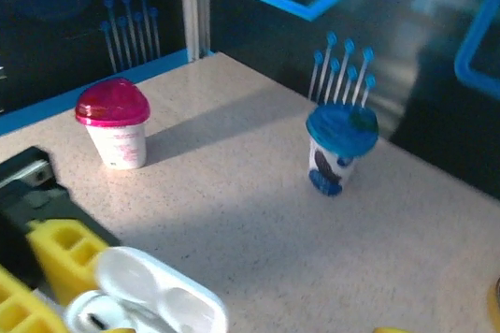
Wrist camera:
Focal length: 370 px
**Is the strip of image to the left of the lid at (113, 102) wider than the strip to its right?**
No

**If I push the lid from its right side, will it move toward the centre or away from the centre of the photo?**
Away from the centre

